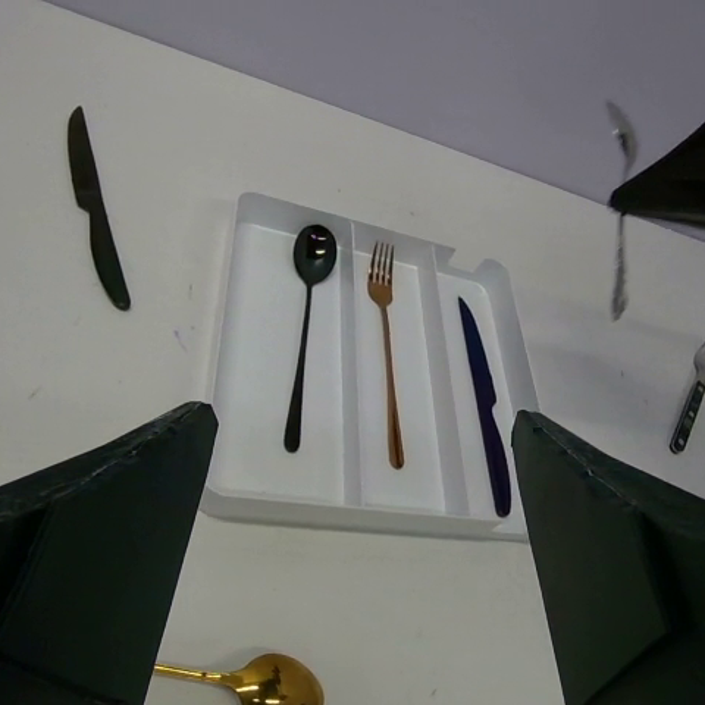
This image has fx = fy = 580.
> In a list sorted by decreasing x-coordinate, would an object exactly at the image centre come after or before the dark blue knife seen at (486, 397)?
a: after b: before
a: after
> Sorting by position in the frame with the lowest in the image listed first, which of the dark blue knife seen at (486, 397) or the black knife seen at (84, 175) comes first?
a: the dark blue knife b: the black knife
a: the dark blue knife
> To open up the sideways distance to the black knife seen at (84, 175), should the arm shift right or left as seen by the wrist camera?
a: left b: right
b: right
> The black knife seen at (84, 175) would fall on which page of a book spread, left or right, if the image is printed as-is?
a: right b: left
b: left
